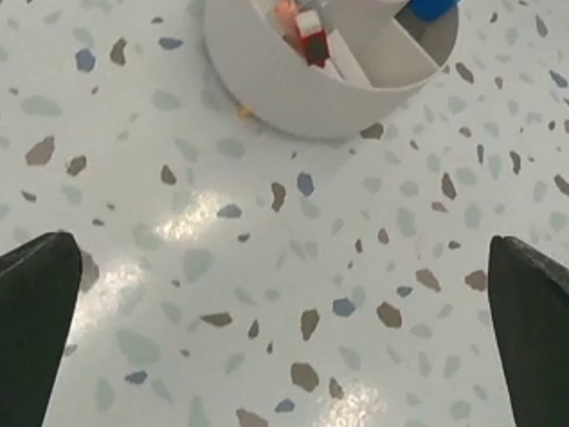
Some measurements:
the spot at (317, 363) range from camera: 42.5 cm.
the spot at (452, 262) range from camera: 48.6 cm.
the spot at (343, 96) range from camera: 38.9 cm.
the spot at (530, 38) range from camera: 59.6 cm.
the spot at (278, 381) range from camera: 41.2 cm.
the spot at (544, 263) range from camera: 12.2 cm.
